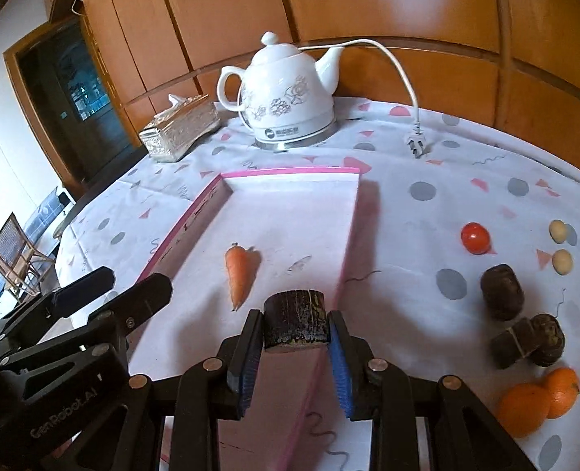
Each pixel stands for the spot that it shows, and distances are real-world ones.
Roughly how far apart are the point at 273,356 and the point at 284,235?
0.121 m

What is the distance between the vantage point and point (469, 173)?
0.245 meters

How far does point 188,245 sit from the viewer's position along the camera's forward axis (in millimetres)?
274

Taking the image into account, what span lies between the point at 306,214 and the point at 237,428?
0.684 ft

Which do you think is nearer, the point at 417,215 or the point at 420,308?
the point at 420,308

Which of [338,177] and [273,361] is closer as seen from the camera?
[273,361]

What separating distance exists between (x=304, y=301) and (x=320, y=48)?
0.473 m

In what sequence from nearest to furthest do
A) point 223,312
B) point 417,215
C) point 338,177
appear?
point 223,312
point 417,215
point 338,177

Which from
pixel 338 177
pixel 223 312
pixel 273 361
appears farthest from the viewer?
pixel 338 177

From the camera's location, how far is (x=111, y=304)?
9.1cm

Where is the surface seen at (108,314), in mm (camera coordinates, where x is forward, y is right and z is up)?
(83, -78, -32)

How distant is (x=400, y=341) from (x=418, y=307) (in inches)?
1.23

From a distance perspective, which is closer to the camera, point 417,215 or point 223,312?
point 223,312

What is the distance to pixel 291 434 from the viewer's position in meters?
0.123

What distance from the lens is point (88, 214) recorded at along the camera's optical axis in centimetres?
46.8

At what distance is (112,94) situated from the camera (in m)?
1.676

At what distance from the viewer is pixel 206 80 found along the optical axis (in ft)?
1.981

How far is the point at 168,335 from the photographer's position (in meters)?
0.197

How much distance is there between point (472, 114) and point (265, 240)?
1.285 ft

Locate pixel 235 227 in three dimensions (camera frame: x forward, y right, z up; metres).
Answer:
(0.278, -0.061, 0.009)

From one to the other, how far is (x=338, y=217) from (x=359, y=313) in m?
0.106

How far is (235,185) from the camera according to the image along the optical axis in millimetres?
326

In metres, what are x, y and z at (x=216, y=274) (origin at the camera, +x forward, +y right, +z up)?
(0.236, -0.072, -0.037)
